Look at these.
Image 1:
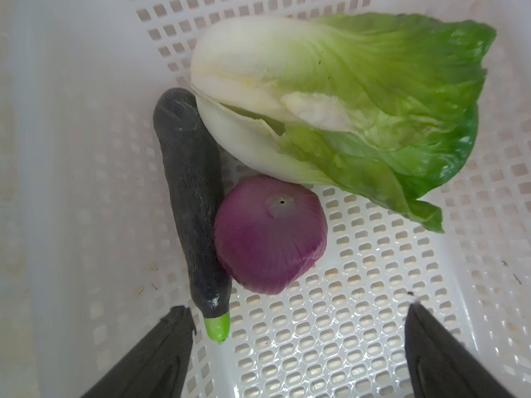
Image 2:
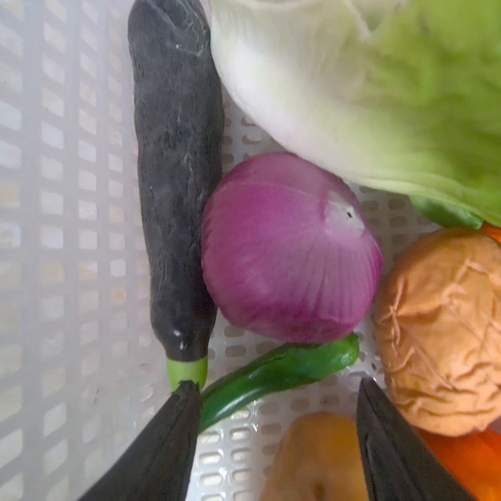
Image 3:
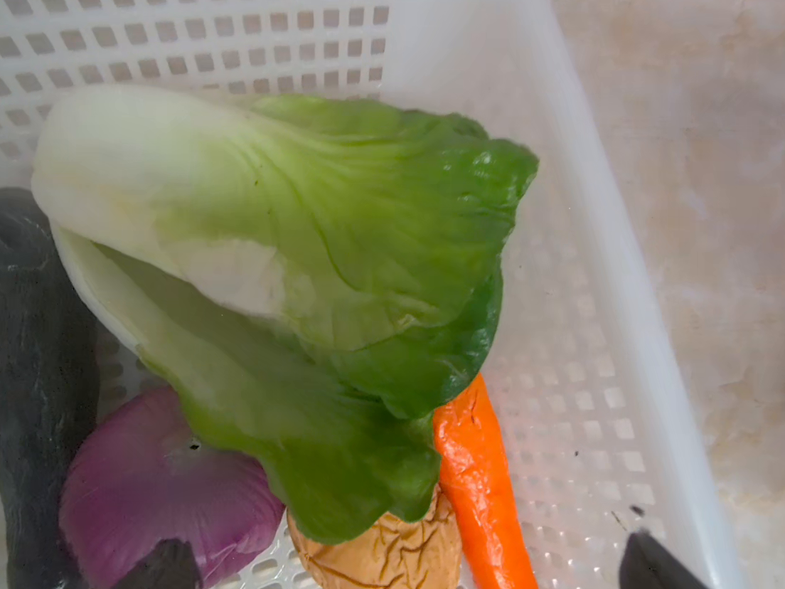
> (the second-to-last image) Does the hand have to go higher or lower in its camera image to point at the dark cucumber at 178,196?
Nudge it up.
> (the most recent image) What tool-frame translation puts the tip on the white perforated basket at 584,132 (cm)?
The fingertips need to go 6.7 cm right, 6.0 cm up and 11.3 cm forward.
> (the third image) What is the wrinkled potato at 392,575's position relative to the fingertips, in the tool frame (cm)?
The move is 0.2 cm left, 7.5 cm down and 5.1 cm forward.
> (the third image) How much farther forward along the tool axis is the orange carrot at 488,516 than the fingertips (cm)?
Roughly 8.0 cm.
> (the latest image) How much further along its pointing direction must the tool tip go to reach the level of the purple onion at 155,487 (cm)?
Around 5.0 cm to go.
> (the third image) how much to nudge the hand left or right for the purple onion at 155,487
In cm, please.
7.8 cm left, roughly.
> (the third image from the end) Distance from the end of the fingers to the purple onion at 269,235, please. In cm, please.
That's about 6.6 cm.
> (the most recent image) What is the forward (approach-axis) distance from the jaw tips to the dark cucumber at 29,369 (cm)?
Roughly 8.7 cm ahead of the tips.
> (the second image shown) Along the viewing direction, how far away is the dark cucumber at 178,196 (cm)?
It's 10.9 cm away.
